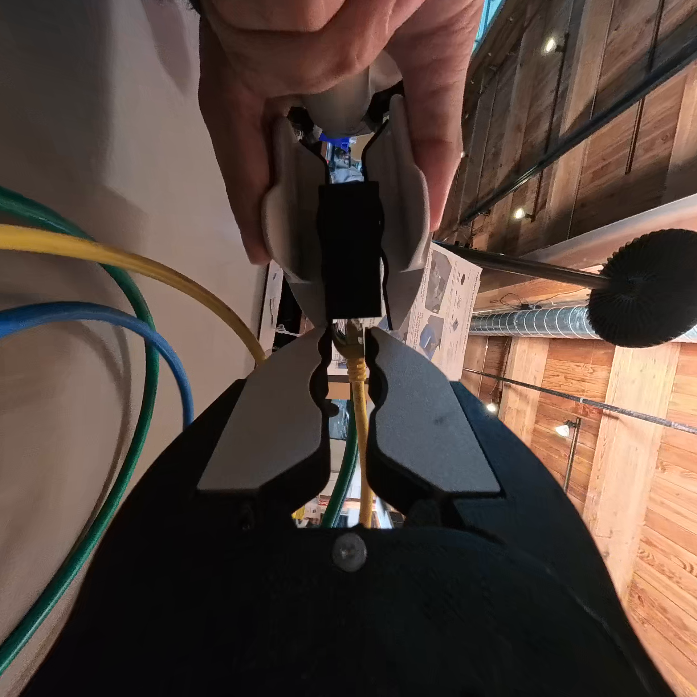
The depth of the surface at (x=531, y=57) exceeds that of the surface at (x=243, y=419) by 167 in.
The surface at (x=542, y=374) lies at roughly 134 in from the camera.
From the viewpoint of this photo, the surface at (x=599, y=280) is 39 in away.
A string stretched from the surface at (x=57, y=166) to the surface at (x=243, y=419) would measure 5 in.
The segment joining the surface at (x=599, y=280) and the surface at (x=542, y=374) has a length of 111 in.
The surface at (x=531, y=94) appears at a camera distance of 172 in.
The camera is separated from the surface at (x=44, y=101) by 4 in.
